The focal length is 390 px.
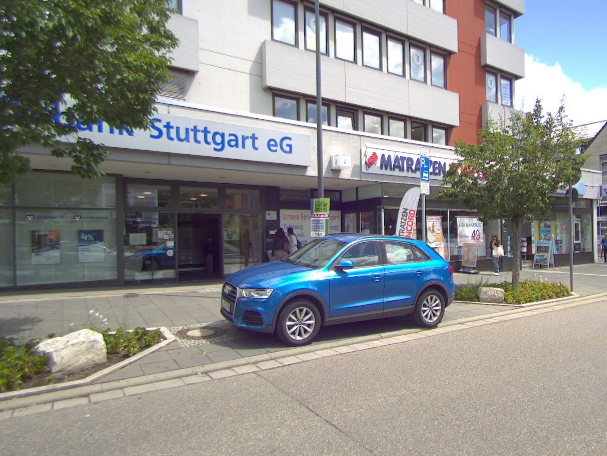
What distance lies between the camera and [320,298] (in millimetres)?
6048

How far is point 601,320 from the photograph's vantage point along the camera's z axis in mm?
6983

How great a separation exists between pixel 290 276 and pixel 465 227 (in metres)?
12.5

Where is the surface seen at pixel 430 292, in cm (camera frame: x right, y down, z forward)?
(230, 113, 700)

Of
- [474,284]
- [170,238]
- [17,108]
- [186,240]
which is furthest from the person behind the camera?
[186,240]

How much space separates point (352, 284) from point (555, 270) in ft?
44.8

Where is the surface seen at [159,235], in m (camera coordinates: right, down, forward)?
(-4.47, 0.23, 12.68)

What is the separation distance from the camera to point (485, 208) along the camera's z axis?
11.2 m

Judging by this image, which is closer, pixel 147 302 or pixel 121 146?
pixel 147 302

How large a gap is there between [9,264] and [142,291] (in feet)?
12.4

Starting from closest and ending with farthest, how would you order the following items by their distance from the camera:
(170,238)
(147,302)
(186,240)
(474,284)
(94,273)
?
(147,302) → (474,284) → (94,273) → (170,238) → (186,240)

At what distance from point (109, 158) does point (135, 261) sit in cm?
556

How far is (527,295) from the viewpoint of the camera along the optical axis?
9.46 meters

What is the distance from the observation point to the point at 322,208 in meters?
8.84

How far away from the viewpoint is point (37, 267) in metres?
10.8

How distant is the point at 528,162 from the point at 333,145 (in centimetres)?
566

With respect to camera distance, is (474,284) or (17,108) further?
(474,284)

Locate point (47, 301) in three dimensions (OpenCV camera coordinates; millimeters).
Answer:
(-4991, 1383, 8068)

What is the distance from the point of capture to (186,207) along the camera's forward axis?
1291 cm

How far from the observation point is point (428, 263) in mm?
7055

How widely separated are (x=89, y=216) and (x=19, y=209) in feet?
4.96

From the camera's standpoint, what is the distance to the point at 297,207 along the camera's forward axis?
1497 centimetres

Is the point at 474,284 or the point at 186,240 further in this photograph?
the point at 186,240
